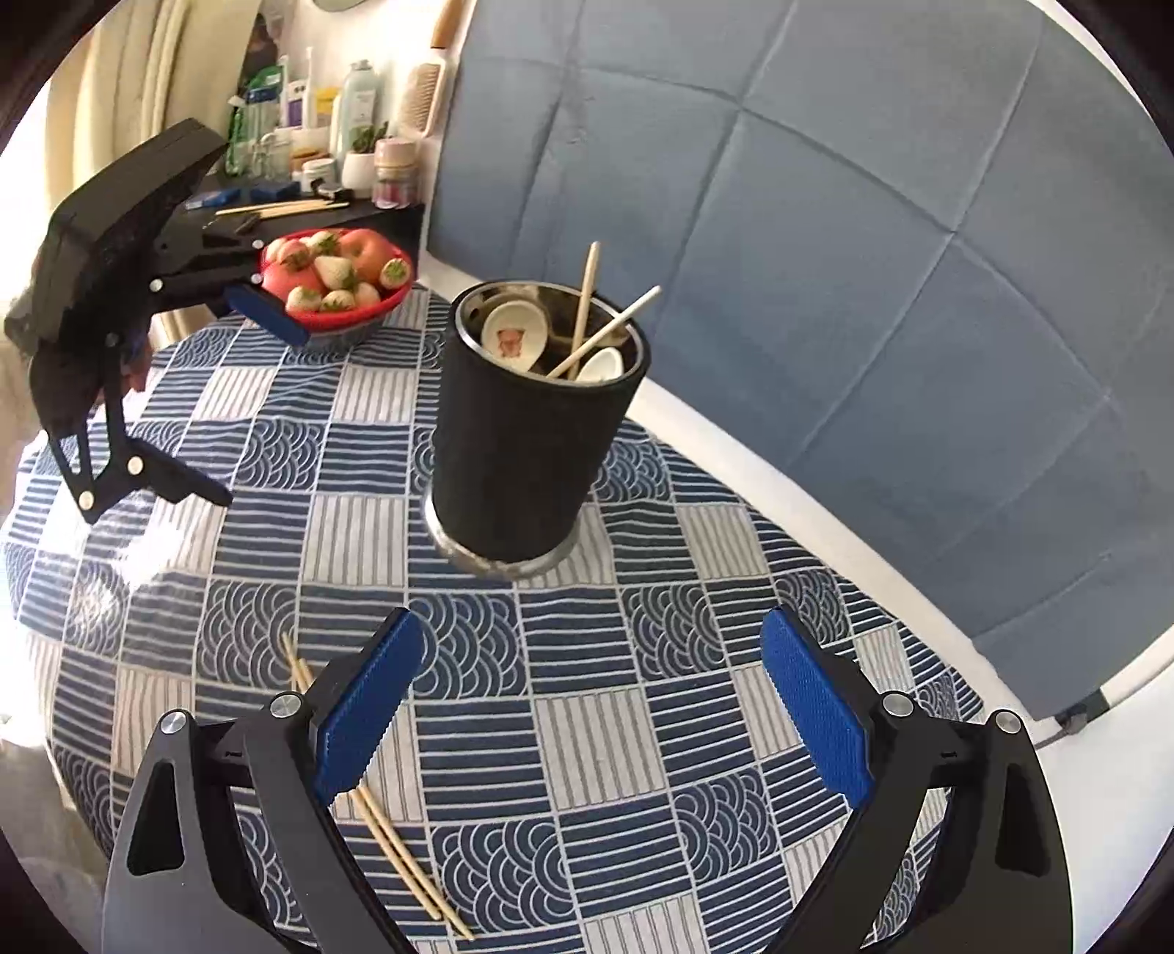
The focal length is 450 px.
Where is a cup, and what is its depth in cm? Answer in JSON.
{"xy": [525, 448], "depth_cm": 21.7}
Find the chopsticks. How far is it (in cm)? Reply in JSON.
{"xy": [388, 843], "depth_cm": 17.1}
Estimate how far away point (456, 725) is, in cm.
23.1
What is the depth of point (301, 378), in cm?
35.6
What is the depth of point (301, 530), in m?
0.273
